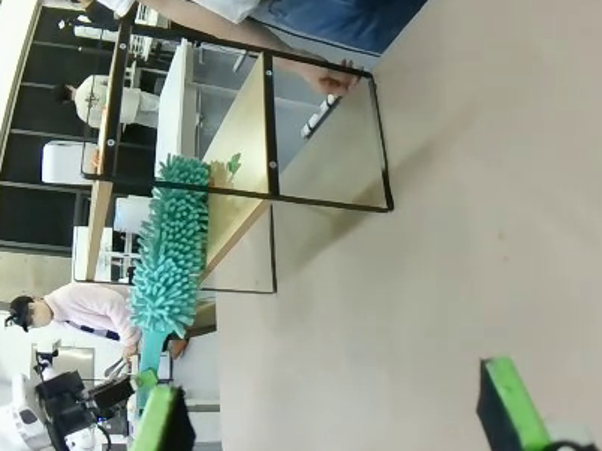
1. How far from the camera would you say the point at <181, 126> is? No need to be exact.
225 cm
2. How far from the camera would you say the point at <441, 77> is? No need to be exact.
57 cm
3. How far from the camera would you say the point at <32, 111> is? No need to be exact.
595 cm
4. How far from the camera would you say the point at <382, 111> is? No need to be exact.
68 cm
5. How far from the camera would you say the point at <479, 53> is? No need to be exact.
51 cm
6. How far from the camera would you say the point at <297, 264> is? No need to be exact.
89 cm
